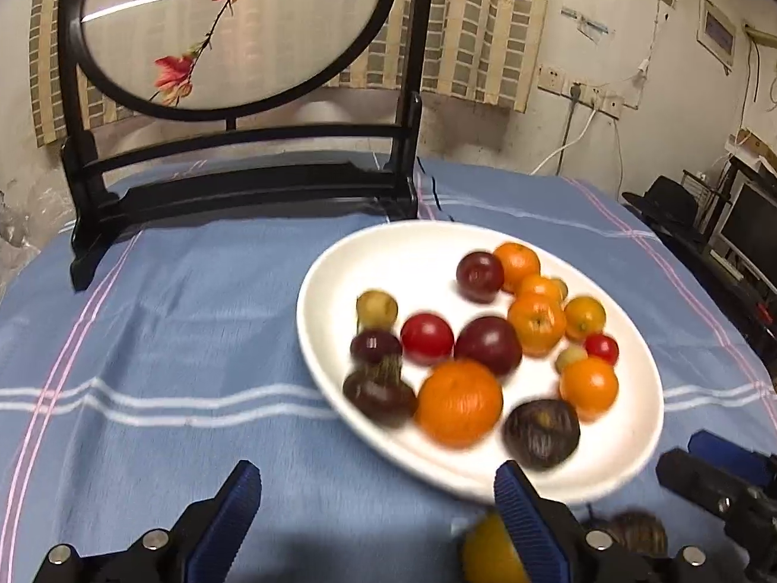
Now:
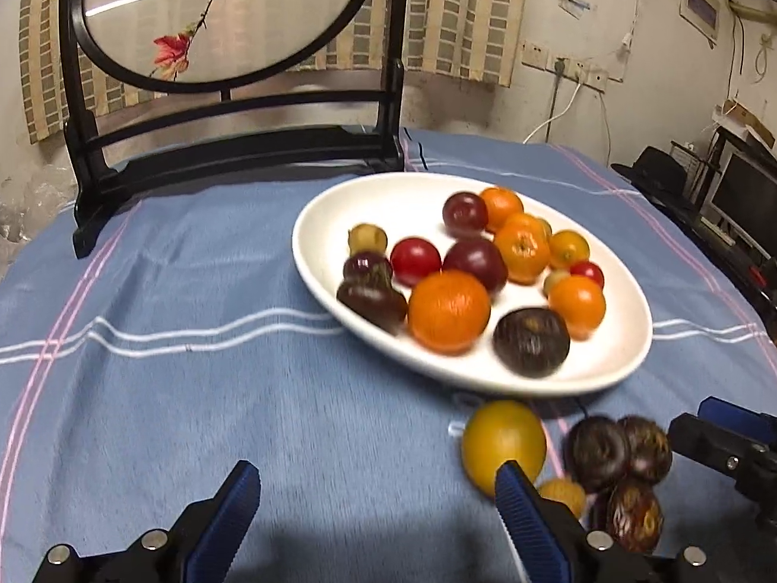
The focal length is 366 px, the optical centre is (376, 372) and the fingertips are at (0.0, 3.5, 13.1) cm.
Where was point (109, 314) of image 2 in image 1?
[105, 374]
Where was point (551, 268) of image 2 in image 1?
[566, 338]
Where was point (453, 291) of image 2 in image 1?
[465, 390]
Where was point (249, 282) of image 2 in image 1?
[250, 345]
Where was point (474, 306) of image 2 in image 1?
[486, 408]
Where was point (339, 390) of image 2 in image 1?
[344, 483]
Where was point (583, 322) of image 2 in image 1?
[594, 407]
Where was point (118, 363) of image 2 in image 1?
[115, 431]
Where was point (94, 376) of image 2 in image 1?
[91, 445]
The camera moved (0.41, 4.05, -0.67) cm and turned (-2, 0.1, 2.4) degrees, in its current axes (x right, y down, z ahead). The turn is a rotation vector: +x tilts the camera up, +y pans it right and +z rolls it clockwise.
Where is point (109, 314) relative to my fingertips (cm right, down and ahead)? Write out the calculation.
In image 1: (105, 374)
Lens distortion: too large to triangulate
Depth by eye ≈ 19.4 cm
Right of the camera ≈ -17.8 cm
Down from the camera ≈ -3.8 cm
Offset = (right, down, depth) - fingertips = (-17.8, -3.8, 19.4) - (0.0, 3.5, 13.1) = (-17.8, -7.3, 6.3) cm
Is that point where the fingertips would close? no
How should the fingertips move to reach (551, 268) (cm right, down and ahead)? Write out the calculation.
In image 1: (566, 338)
Lens distortion: too large to triangulate
Depth by eye ≈ 26.5 cm
Right of the camera ≈ 14.2 cm
Down from the camera ≈ -8.5 cm
Offset = (right, down, depth) - fingertips = (14.2, -8.5, 26.5) - (0.0, 3.5, 13.1) = (14.2, -12.0, 13.4) cm
Is that point where the fingertips would close? no
